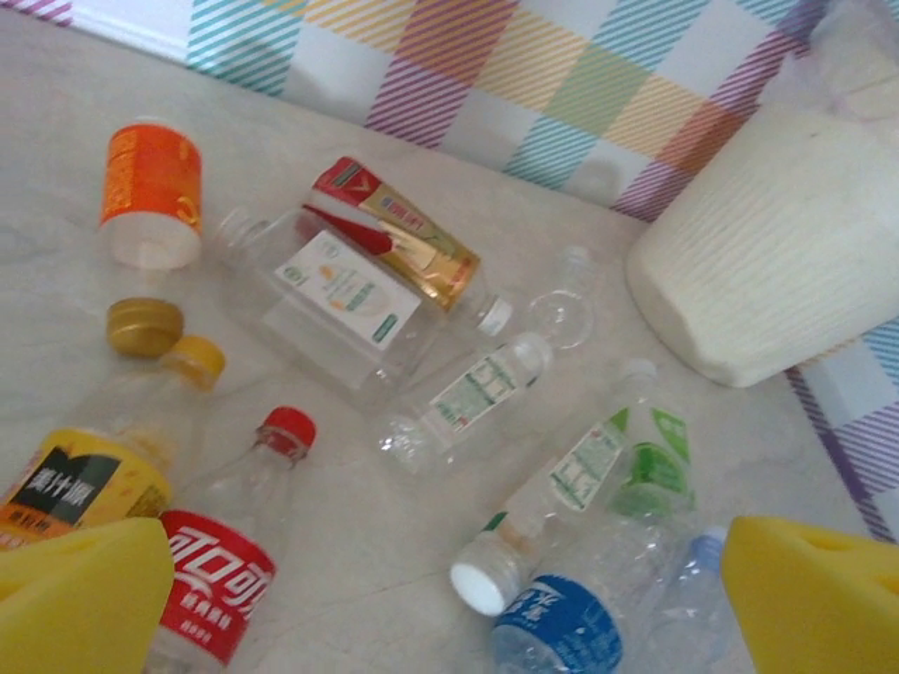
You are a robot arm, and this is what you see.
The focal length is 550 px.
If the white cap near column 495, row 315 were picked up and set down at the orange label near column 151, row 194, it would have traveled across the image to the left.
Direction to move the gripper sideways, away from the green label near column 652, row 465: left.
Toward the orange label near column 151, row 194, the blue label near column 555, row 628 must move in the image in this vertical direction: up.
The gripper is, relative to the yellow label near column 84, row 485 in this image, on the right.
